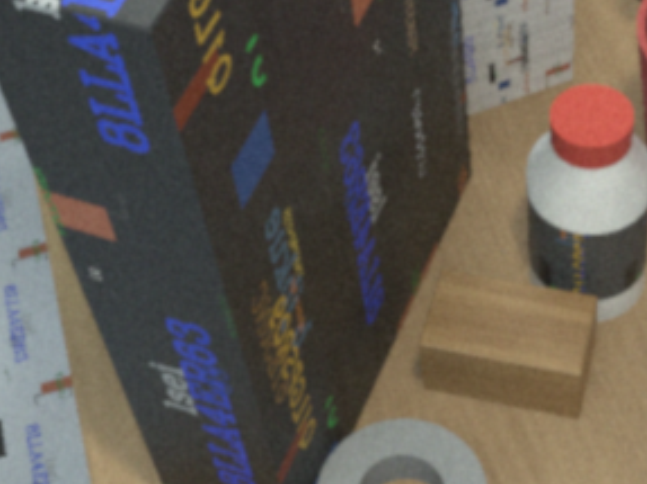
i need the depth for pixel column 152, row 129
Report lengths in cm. Around 38.1 centimeters.
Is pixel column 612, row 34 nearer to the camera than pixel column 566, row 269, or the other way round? Pixel column 566, row 269, I think.
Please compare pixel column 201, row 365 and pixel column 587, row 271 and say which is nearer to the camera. Looks like pixel column 201, row 365.
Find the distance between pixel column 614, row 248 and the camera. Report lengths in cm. Somewhere near 57.4 centimeters.
